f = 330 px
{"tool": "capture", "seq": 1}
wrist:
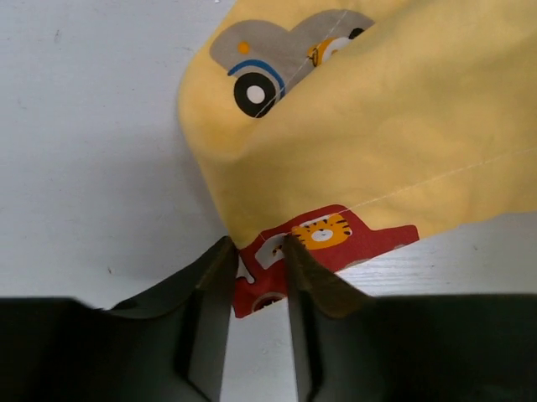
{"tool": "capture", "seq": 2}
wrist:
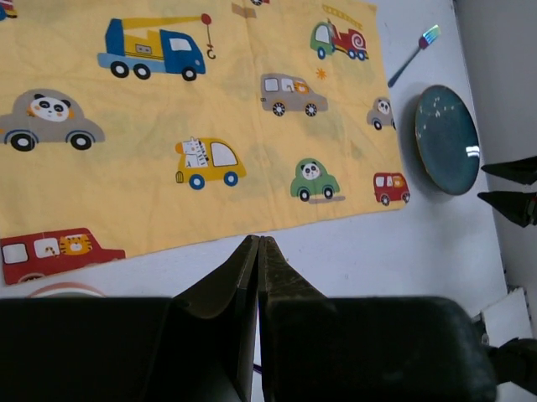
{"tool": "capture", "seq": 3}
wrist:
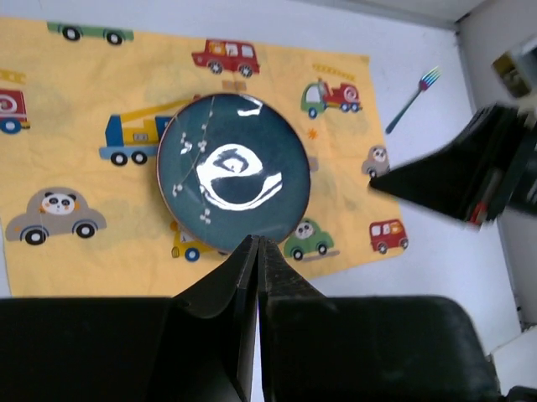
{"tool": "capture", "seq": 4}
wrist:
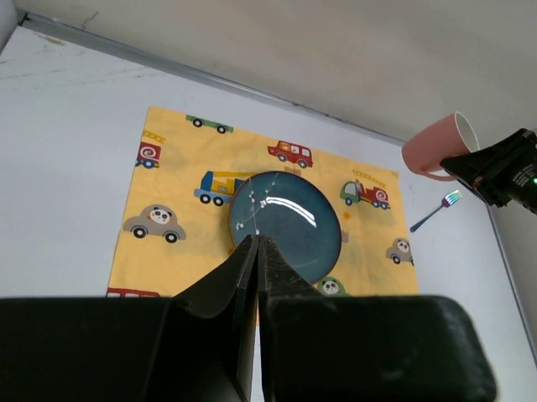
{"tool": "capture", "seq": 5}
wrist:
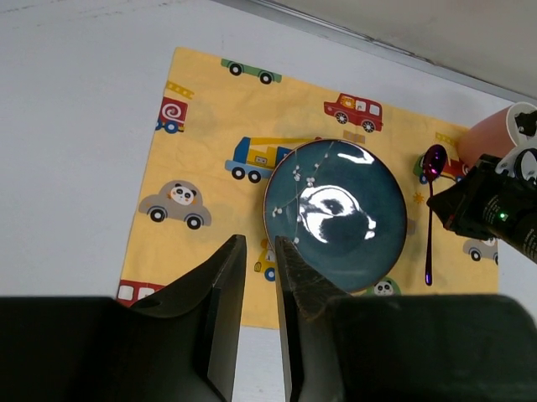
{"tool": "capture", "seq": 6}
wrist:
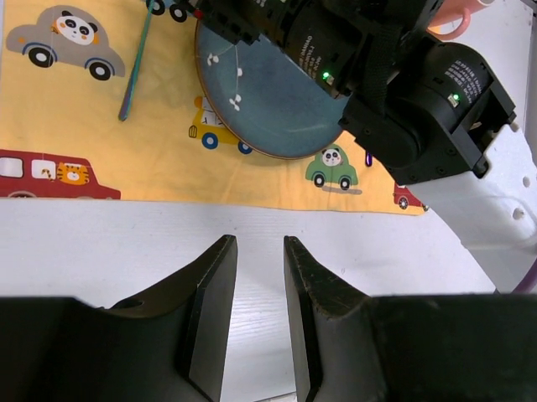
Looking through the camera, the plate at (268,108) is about 38.2 centimetres away.
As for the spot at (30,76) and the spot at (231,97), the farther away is the spot at (231,97).
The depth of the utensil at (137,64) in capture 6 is 31.9 centimetres.
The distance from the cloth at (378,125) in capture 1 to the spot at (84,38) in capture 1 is 11.7 centimetres.
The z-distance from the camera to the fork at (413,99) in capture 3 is 64.9 centimetres.
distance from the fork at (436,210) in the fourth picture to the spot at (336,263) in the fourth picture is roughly 35.9 centimetres
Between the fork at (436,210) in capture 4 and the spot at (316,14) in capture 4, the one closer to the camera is the spot at (316,14) in capture 4.
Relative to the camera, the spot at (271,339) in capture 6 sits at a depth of 40.8 centimetres.
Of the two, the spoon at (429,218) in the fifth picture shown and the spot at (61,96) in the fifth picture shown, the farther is the spoon at (429,218) in the fifth picture shown.
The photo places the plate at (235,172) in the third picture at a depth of 44.3 centimetres.
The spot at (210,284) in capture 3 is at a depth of 8.9 centimetres.
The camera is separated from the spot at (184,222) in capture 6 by 35.1 centimetres.
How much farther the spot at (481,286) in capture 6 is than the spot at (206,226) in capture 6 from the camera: 26.5 centimetres.
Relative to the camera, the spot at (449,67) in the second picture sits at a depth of 71.0 centimetres.
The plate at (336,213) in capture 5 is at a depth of 46.7 centimetres.
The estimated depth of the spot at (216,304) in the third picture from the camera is 7.3 centimetres.
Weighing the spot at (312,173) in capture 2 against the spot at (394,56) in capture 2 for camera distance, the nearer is the spot at (312,173) in capture 2.
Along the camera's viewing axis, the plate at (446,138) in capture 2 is 65.0 centimetres out.
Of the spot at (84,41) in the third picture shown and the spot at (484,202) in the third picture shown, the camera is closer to the spot at (484,202) in the third picture shown.
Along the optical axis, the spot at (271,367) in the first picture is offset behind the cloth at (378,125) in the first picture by 3.4 centimetres.
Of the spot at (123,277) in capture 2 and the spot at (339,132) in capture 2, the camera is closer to the spot at (123,277) in capture 2.
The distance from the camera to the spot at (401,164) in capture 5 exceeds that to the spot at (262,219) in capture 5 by 7.1 centimetres.
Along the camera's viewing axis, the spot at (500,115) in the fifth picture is 47.2 centimetres out.
